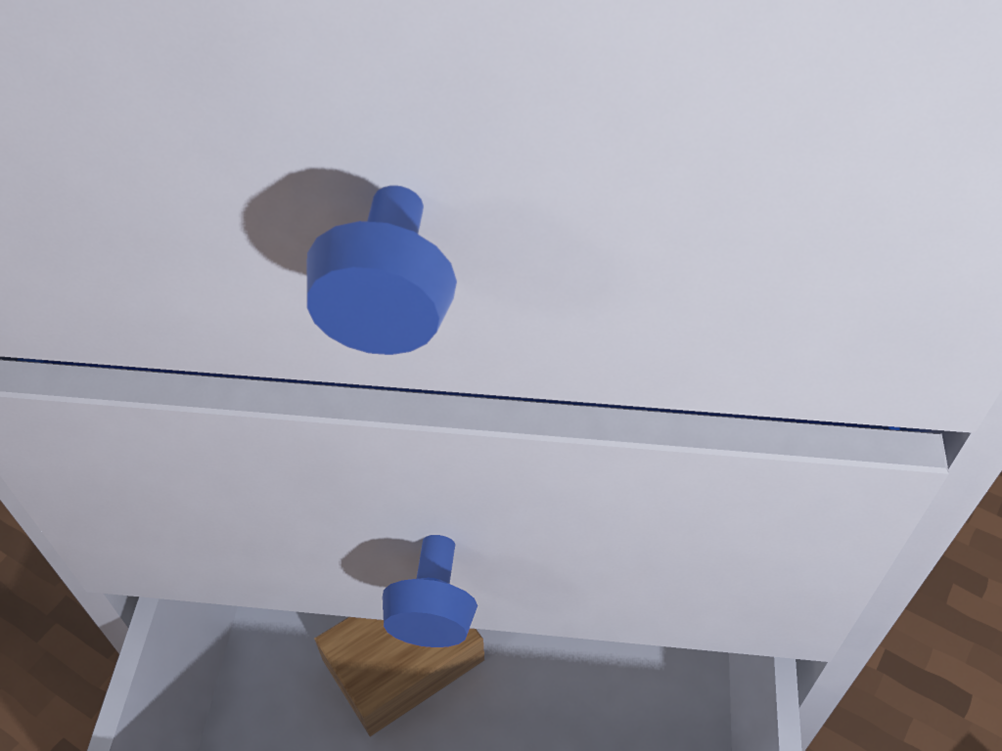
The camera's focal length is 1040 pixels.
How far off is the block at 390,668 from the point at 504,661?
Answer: 5.9 centimeters
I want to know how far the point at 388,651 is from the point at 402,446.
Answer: 22.7 centimeters
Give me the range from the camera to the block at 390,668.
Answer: 46.6 centimeters
